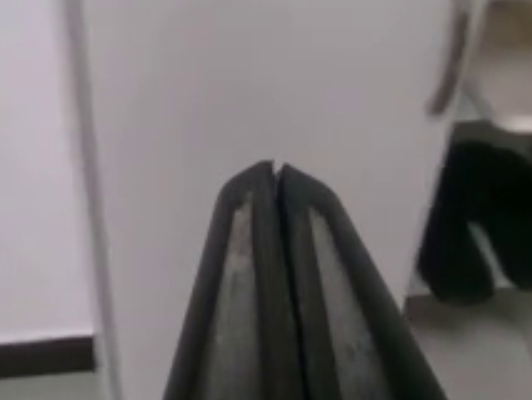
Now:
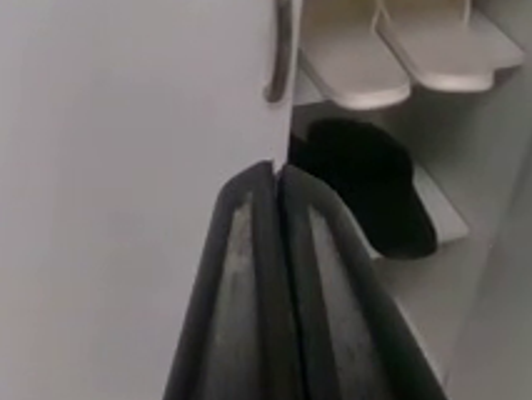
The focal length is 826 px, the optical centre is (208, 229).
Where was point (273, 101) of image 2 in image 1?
[433, 114]
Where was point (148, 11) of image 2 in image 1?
[331, 11]
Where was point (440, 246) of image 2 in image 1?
out of view
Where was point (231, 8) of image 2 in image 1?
[411, 17]
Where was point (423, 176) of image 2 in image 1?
out of view
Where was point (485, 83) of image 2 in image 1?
out of view
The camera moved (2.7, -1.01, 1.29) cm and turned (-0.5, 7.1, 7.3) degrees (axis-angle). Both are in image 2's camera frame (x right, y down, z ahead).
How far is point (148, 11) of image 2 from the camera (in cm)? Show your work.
Match in image 1: (331, 11)
Lens distortion: small
Without the rotation = (331, 11) rotated by (0.5, -7.1, -7.3) degrees = (199, -2)
Shift in x = 199 - 148 = 51 px
Pixels from centre = 199 - 208 = -9 px
Depth = (focal length · move right - pixels from centre · move ahead) / shift = (826 · 2.7 - (-9) · 1.29) / 51 = (2230.2 - (-11.61)) / 51 = 2241.81 / 51 = 44.0 cm
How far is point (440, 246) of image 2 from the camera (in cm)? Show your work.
Match in image 1: out of view, so can't triangulate
Estimated depth ≈ 79.9 cm
